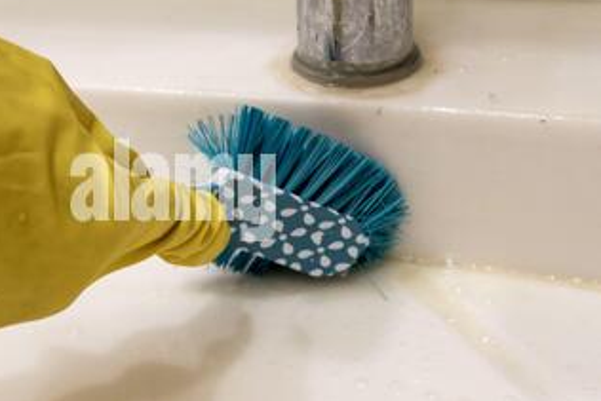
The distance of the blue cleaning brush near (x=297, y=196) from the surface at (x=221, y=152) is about 4 cm.
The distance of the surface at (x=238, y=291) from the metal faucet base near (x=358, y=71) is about 11 cm.
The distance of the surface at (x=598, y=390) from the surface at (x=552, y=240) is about 7 cm.
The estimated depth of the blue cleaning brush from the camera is 58 cm.
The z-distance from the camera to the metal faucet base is 60 cm.
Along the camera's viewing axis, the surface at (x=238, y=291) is 60 cm out.
